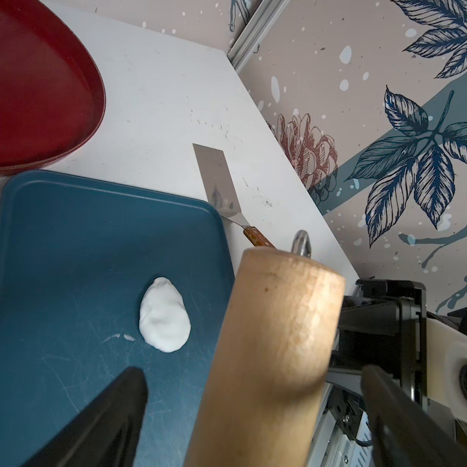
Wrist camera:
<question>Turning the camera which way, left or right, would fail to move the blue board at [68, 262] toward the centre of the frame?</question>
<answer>Right</answer>
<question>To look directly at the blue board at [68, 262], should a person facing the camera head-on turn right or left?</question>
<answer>Right</answer>
